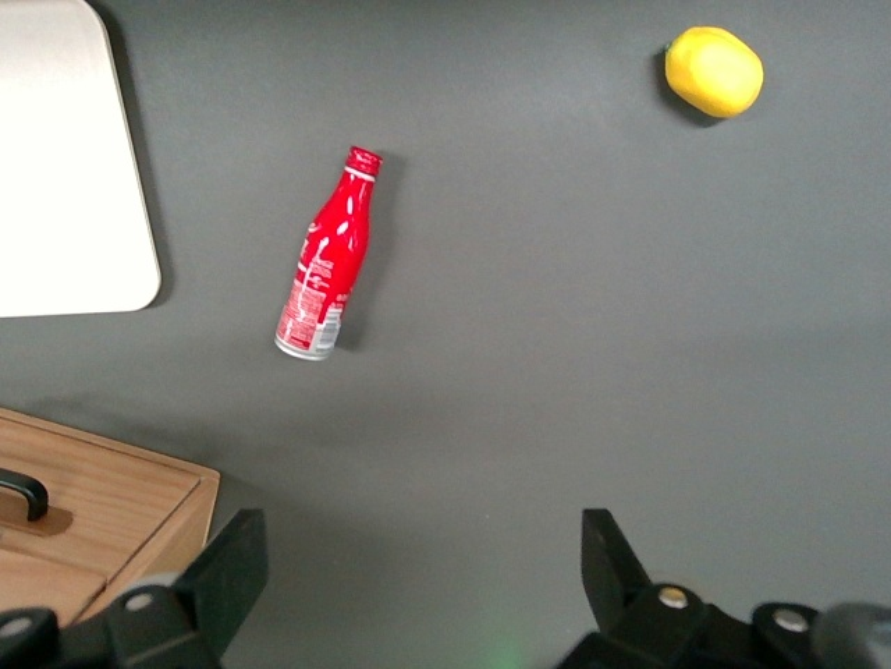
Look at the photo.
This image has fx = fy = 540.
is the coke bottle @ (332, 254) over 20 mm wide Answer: Yep
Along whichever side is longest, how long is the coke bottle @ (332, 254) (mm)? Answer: 185 mm
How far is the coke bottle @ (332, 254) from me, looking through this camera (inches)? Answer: 17.6 in
